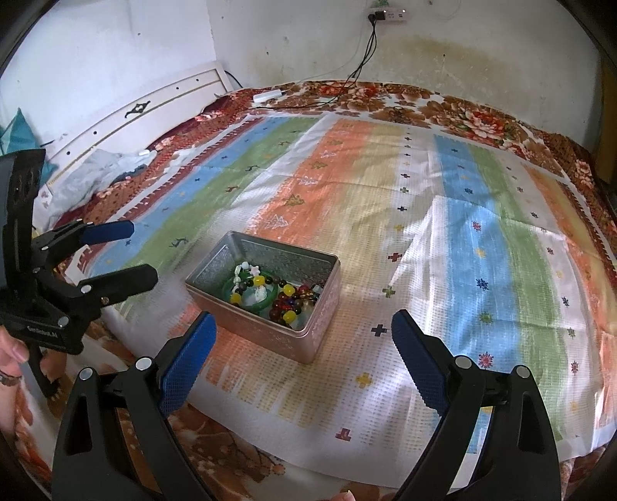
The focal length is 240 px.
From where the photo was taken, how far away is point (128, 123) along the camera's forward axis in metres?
0.693

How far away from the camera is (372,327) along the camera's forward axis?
0.234 metres

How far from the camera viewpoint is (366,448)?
14.9 centimetres

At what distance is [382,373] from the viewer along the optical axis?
0.194 m

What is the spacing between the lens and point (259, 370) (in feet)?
0.708

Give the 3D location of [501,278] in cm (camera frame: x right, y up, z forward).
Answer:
(28.2, -3.8, 25.9)

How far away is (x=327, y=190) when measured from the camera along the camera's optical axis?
427 mm

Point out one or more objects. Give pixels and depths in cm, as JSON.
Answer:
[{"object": "tin", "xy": [270, 332], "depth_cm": 19.2}]

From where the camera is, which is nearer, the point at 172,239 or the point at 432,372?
the point at 432,372

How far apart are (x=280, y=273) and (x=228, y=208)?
199 millimetres

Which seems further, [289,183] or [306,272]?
[289,183]

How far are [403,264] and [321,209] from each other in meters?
0.169

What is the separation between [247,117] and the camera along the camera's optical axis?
82.7cm

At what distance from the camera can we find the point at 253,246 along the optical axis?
27.4cm

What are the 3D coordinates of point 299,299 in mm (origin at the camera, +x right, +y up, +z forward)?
(-9, -52, 262)

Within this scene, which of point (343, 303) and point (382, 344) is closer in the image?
point (382, 344)

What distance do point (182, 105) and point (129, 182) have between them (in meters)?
0.619

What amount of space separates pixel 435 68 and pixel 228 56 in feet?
3.630
